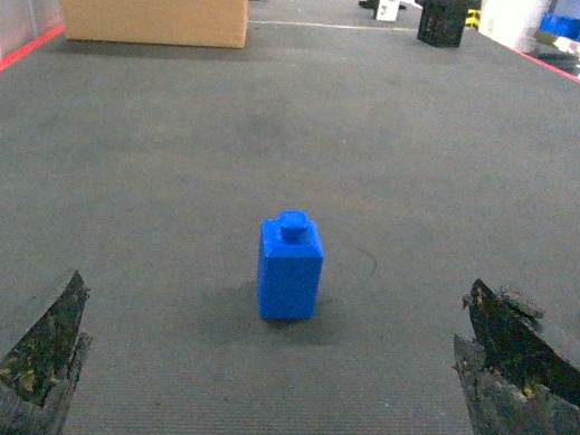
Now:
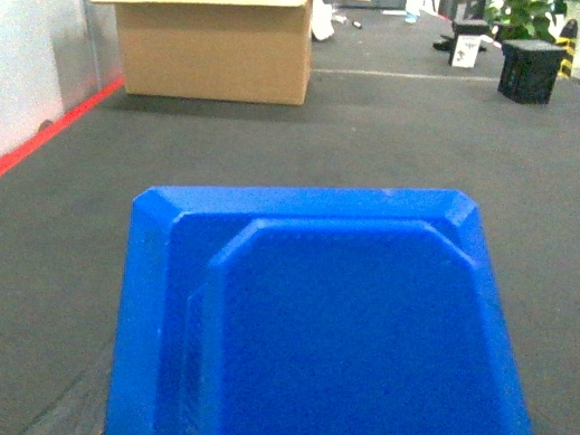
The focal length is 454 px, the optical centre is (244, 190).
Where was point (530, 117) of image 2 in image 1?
[445, 57]
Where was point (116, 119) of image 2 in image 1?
[59, 59]
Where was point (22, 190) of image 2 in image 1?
out of view
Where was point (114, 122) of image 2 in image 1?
[57, 62]
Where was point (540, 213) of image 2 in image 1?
[456, 121]
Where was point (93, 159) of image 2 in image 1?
[42, 91]
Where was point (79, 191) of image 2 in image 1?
[33, 116]
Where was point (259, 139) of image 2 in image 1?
[205, 73]
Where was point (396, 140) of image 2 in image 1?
[331, 73]
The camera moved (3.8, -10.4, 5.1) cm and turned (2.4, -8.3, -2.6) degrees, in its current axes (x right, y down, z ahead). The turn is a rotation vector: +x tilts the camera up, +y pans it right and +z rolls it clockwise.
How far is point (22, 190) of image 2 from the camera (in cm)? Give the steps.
In image 1: out of view, so can't triangulate
Depth by eye ≈ 73.2 cm
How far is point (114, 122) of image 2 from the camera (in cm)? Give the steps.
In image 1: (57, 62)
Lens distortion: small
Without the rotation = (57, 62) rotated by (-2.4, 8.3, 2.6) degrees = (137, 81)
Disparity in y = 81 − 122 = -41 px
Pixels from centre = 81 − 190 = -109 px
Depth = (focal length × move down − pixels from centre × move ahead) ÷ disparity = (454 × (-10.4) − (-109) × 5.1) ÷ (-41) = (-4721.6 − (-555.9)) ÷ (-41) = -4165.7 ÷ (-41) = 101.6 cm
